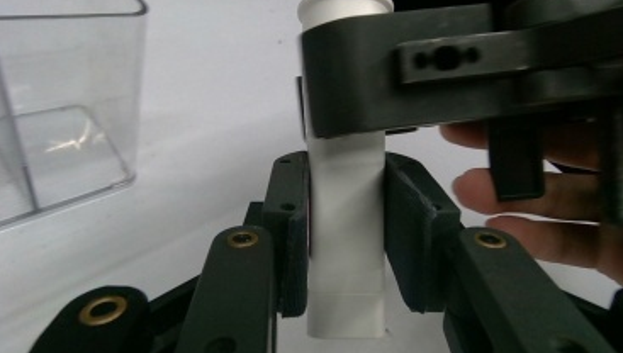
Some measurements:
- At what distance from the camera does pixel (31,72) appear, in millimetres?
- approx. 107 mm
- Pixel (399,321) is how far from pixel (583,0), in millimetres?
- approx. 152 mm
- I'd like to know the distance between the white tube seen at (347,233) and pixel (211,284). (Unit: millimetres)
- approx. 45 mm
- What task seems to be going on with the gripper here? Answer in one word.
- Grasping
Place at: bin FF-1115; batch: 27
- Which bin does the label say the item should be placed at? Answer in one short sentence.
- The item should be placed at bin FF-1115.
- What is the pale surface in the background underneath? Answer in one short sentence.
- The pale surface is under the clear plastic container.
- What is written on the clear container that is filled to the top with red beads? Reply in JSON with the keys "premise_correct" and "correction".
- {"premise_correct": false, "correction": "The clear container is not filled with red beads; it looks empty."}
